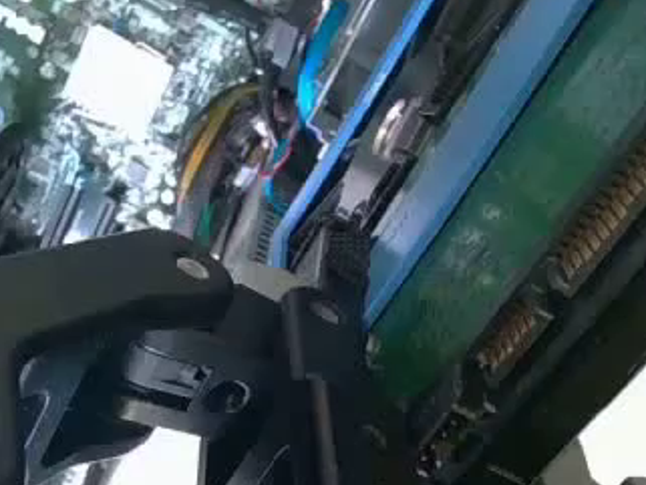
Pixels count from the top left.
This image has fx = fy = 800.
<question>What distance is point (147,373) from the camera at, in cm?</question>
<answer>10.2 cm</answer>
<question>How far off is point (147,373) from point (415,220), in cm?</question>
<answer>5.6 cm</answer>
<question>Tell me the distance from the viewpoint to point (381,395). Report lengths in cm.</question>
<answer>9.7 cm</answer>
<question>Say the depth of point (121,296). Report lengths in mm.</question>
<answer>94 mm</answer>
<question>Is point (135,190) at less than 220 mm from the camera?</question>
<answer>No</answer>
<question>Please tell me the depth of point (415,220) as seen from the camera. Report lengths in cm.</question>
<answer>13.8 cm</answer>
